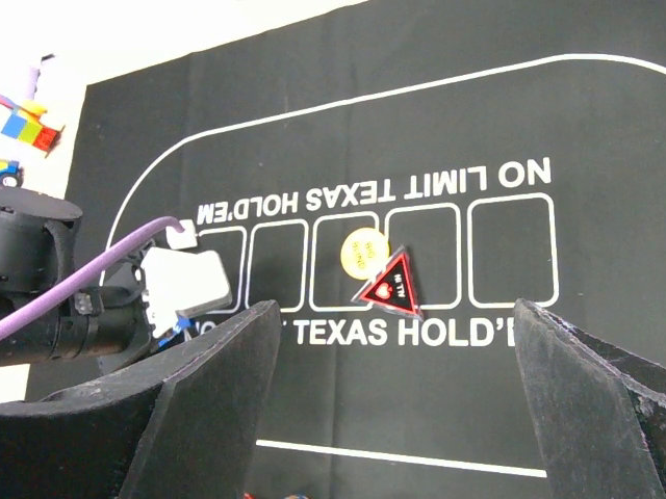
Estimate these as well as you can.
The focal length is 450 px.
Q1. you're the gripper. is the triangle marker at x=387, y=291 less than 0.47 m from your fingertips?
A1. yes

